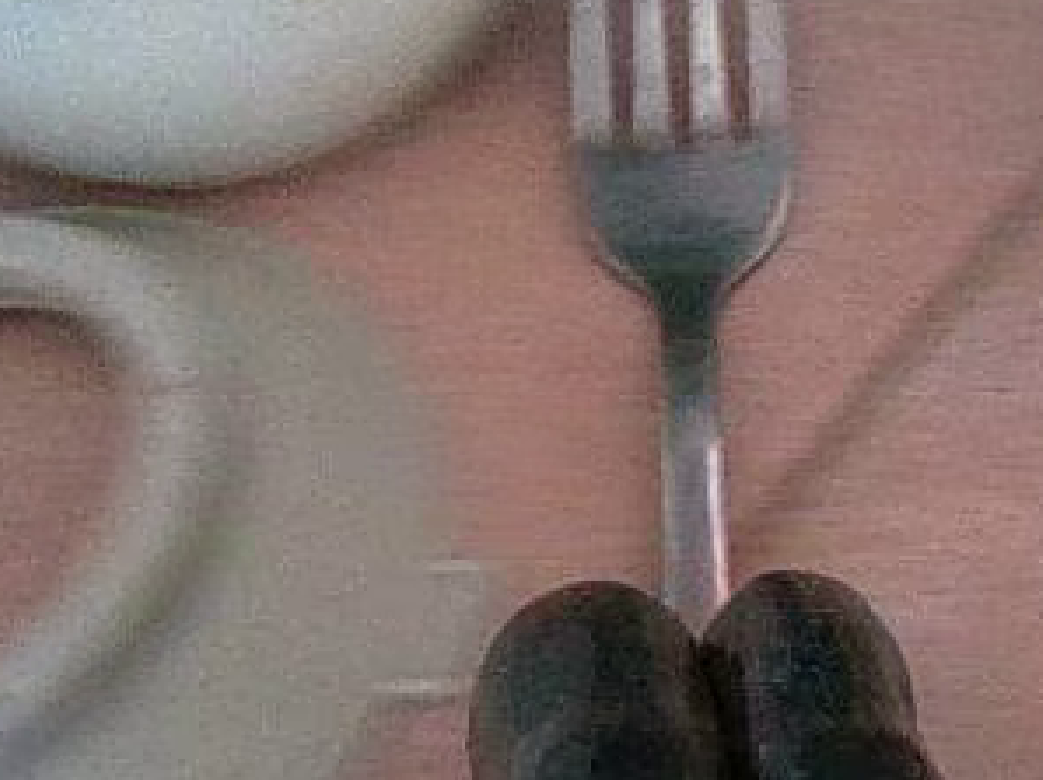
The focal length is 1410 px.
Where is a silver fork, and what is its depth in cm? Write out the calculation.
Location: (680, 187)
Opposite edges: (578, 180), (788, 171)
Span in the image = √((788 − 578)² + (180 − 171)²) = 210 px
Physical span ≈ 2.2 cm
Depth = focal length × physical span ÷ span in the image = 1410 × 2.2 ÷ 210 = 14.8 cm
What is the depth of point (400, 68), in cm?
13.7
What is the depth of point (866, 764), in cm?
7.6
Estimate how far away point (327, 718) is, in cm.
11.6
